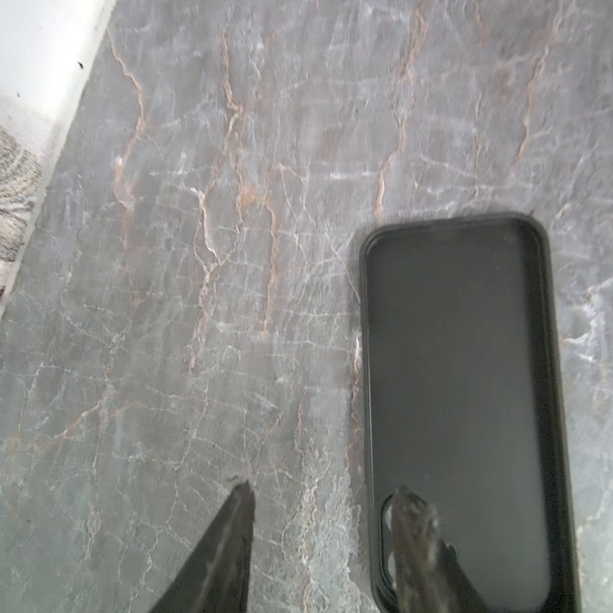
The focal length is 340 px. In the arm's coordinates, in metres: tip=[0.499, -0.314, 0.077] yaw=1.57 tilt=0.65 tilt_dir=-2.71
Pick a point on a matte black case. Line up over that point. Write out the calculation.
Matte black case: at (547, 360)
Going straight down, the gripper lands at: (361, 440)
Offset right in the image ~ 0.075 m
Offset up in the image ~ 0.034 m
Image right, in the arm's axes = (cos(yaw), sin(yaw)) = (cos(1.57), sin(1.57)) = (0.001, 1.000)
Image up, in the arm's axes = (-sin(yaw), cos(yaw)) = (-1.000, 0.001)
Move = offset right * image right + offset up * image up = 0.075 * (0.001, 1.000) + 0.034 * (-1.000, 0.001) = (-0.034, 0.075) m
New position = tip + move = (0.499, -0.314) + (-0.034, 0.075) = (0.465, -0.239) m
Distance to move = sqrt((-0.034)**2 + 0.075**2) = 0.082 m
Already lined up (within 0.02 m)? 0.082 >= 0.02, so no
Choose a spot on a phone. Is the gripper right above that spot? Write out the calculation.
Phone: at (466, 437)
Going straight down, the gripper lands at: (361, 440)
Offset right in the image ~ 0.044 m
Offset up in the image ~ 0.004 m
Image right, in the arm's axes = (cos(yaw), sin(yaw)) = (cos(1.57), sin(1.57)) = (0.001, 1.000)
Image up, in the arm's axes = (-sin(yaw), cos(yaw)) = (-1.000, 0.001)
Move = offset right * image right + offset up * image up = 0.044 * (0.001, 1.000) + 0.004 * (-1.000, 0.001) = (-0.004, 0.044) m
New position = tip + move = (0.499, -0.314) + (-0.004, 0.044) = (0.495, -0.270) m
Distance to move = sqrt((-0.004)**2 + 0.044**2) = 0.044 m
Lined up (within 0.02 m)? 0.044 >= 0.02, so no
